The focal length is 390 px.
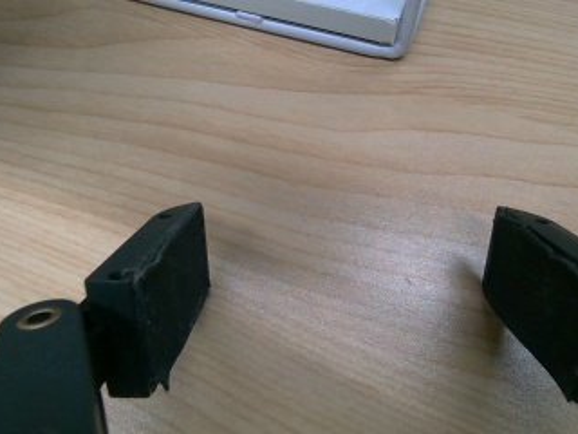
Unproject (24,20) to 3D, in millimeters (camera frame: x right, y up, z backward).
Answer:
(-103, 77, -160)

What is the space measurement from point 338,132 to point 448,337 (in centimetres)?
6.9

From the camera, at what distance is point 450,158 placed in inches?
4.71

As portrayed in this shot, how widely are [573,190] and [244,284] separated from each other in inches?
3.96

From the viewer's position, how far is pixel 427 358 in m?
0.093

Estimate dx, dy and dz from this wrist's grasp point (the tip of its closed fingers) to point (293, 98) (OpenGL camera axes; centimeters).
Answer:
(-1.4, 4.7, -2.2)

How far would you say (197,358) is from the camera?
97mm

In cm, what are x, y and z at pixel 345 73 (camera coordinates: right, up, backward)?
(2.0, 5.1, -13.8)

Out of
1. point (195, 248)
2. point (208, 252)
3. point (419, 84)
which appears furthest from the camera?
point (419, 84)

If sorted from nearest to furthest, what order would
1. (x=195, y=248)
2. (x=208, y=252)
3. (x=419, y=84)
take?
(x=195, y=248), (x=208, y=252), (x=419, y=84)

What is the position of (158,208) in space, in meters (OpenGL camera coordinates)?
(-0.038, 0.002, -0.117)

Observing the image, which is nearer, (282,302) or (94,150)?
(282,302)

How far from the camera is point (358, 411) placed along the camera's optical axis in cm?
8.9

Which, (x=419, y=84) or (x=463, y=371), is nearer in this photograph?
(x=463, y=371)

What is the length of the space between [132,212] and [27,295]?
0.034 meters

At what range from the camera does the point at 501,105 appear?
0.129 meters

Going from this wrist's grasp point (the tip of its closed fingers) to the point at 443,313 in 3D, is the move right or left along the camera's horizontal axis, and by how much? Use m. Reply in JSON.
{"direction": "right", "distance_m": 0.024}

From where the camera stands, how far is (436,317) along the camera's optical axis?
9.8 centimetres

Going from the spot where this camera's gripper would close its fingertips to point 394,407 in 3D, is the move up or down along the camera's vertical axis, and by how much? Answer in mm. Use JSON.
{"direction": "down", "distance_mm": 38}

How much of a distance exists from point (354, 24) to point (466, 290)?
9.4cm

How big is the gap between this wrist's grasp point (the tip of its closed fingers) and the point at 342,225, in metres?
0.004

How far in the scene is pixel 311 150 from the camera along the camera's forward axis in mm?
124

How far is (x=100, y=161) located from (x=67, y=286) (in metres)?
0.040

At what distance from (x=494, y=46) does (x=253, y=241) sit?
0.116m

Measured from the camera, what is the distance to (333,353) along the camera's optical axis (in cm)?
9.5

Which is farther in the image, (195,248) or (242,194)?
(242,194)

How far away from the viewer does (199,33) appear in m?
0.152
